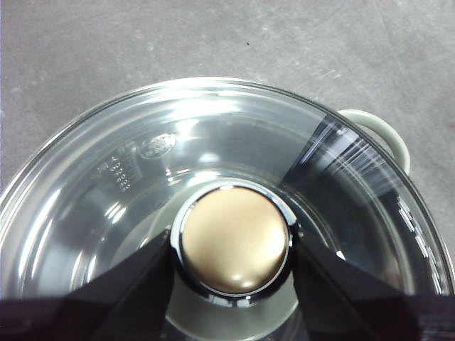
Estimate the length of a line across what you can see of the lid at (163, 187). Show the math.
Physical size ≈ 23.4 cm
Edges: (6, 190), (411, 184)
Size in the image = sqrt((411 - 6)^2 + (190 - 184)^2) = 405 px
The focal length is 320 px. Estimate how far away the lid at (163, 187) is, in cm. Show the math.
Depth = focal length * physical size / size in the image = 320 * 23.4 / 405 = 18.5 cm
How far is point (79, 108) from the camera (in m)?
0.360
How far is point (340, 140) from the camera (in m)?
0.221
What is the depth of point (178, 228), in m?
0.112
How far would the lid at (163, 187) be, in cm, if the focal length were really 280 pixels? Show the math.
Depth = focal length * physical size / size in the image = 280 * 23.4 / 405 = 16.2 cm
